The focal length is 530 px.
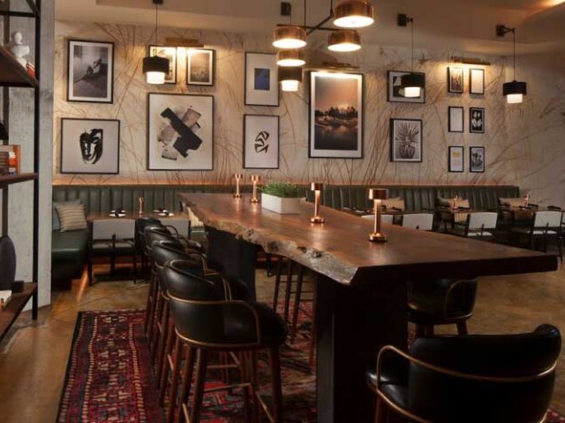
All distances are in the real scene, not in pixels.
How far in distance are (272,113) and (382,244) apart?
6265 mm

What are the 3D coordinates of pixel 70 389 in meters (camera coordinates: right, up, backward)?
(-1.22, -1.02, -3.03)

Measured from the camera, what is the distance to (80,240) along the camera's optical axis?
5862 mm

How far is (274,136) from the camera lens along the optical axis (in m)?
8.19

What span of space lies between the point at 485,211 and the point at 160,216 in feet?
17.1

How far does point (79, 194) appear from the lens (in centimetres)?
714

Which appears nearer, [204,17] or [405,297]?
[405,297]

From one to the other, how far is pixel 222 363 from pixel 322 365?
1300 mm

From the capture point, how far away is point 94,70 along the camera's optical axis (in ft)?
24.0

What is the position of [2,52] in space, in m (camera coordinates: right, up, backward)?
(-1.58, 0.90, -2.95)

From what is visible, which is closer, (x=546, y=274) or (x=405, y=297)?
(x=405, y=297)

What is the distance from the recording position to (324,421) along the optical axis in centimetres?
213

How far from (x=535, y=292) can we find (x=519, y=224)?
8.89 ft

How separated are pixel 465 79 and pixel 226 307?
8137 millimetres

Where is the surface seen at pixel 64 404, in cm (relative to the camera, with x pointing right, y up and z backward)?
(-117, -104, -283)

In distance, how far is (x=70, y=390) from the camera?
9.85ft

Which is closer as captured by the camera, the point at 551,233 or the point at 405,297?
the point at 405,297

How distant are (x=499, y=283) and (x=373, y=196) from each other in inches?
185

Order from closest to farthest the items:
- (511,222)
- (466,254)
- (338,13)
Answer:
(466,254)
(338,13)
(511,222)

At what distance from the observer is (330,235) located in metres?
2.37

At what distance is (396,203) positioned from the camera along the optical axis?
8.25 meters

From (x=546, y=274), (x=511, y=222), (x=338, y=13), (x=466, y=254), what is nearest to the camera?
(x=466, y=254)

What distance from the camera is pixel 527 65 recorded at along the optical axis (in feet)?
31.0
